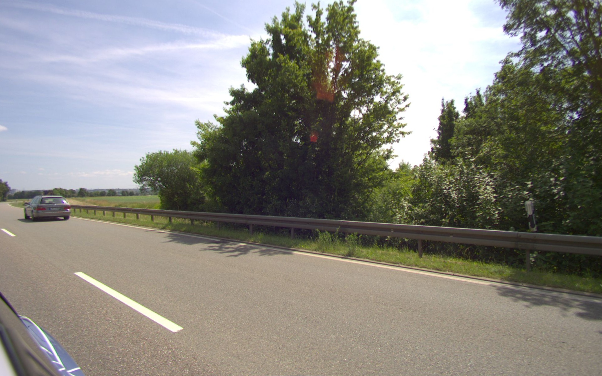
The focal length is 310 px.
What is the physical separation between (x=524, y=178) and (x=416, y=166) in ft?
9.39

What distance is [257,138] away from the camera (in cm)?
1352

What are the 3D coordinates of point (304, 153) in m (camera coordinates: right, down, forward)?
(0.35, -1.37, 13.18)

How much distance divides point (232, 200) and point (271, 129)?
4045 millimetres

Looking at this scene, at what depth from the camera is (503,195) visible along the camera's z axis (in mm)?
8044

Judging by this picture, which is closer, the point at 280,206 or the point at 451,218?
the point at 451,218

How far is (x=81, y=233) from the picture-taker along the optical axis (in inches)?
484

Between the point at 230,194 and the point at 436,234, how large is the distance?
37.3ft

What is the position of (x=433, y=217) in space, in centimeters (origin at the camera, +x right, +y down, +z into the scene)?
(402, 88, 918)

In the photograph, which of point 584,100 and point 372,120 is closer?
point 584,100

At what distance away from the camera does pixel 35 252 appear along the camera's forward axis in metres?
8.16

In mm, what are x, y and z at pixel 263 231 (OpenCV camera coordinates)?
(-1478, 1963, 14131)

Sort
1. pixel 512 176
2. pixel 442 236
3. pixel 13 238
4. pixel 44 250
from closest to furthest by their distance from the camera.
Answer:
pixel 442 236 < pixel 44 250 < pixel 512 176 < pixel 13 238

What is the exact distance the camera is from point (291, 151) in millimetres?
12421

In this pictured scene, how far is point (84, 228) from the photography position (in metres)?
14.4

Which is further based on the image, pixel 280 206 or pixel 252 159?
pixel 252 159

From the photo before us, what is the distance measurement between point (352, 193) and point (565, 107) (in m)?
6.48

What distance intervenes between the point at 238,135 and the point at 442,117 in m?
16.5

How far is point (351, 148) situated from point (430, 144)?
48.4 feet

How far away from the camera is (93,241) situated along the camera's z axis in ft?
33.4

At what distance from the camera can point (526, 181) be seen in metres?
9.16

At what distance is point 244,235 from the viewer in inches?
477

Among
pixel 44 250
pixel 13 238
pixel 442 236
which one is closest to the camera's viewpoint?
pixel 442 236
